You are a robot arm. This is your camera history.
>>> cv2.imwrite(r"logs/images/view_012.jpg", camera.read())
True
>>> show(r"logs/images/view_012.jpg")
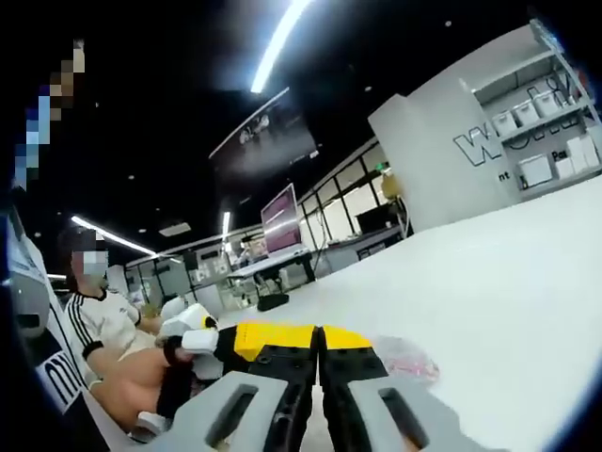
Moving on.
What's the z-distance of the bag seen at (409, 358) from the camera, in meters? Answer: 0.15 meters.
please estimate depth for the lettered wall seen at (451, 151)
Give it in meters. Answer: 2.15 meters.
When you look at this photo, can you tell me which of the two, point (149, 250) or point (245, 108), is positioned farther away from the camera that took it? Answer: Point (149, 250).
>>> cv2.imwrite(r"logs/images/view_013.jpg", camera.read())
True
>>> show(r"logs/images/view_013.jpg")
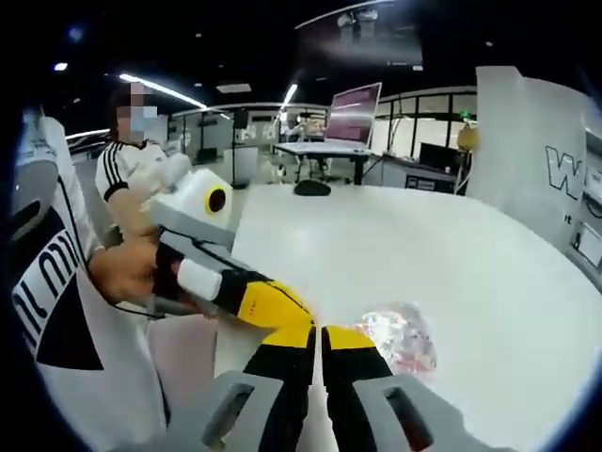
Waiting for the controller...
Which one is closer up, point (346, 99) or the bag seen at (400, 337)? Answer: The bag seen at (400, 337).
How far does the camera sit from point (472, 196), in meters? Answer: 2.18 meters.
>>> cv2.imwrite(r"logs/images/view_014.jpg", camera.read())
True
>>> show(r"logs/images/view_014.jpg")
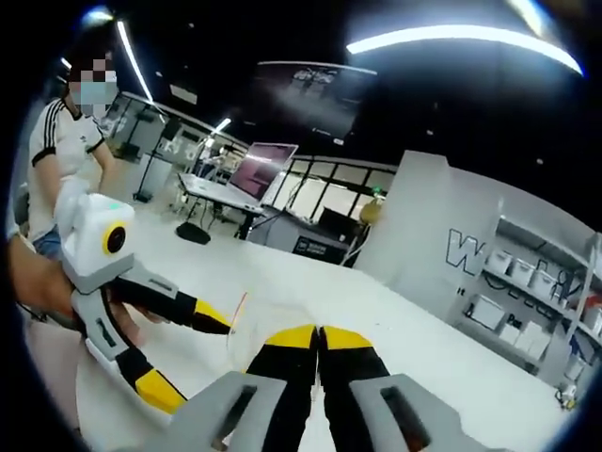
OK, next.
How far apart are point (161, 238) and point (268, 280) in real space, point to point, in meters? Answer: 0.29 meters.
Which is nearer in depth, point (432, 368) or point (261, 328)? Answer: Point (261, 328).
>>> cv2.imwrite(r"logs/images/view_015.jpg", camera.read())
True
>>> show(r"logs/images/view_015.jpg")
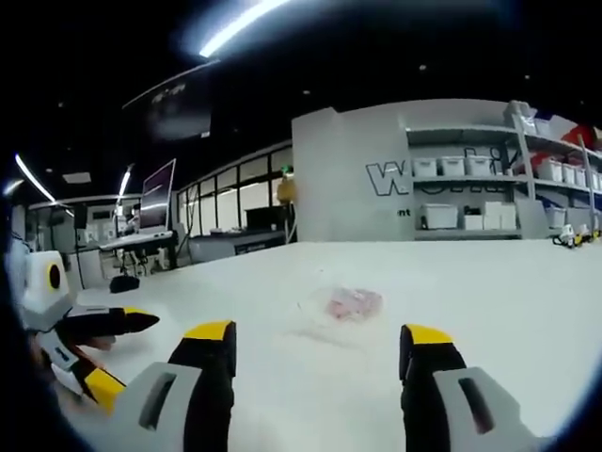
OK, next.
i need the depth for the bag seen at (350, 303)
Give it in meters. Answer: 0.31 meters.
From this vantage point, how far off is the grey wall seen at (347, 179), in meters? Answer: 2.97 meters.
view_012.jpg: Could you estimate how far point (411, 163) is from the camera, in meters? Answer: 2.74 meters.
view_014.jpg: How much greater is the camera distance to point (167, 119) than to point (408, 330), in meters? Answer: 2.99 meters.
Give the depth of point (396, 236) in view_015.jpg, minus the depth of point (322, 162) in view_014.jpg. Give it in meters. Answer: -2.66 meters.
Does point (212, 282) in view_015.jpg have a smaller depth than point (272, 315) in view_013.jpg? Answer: Nope.
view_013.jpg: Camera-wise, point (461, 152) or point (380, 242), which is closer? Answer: Point (380, 242).
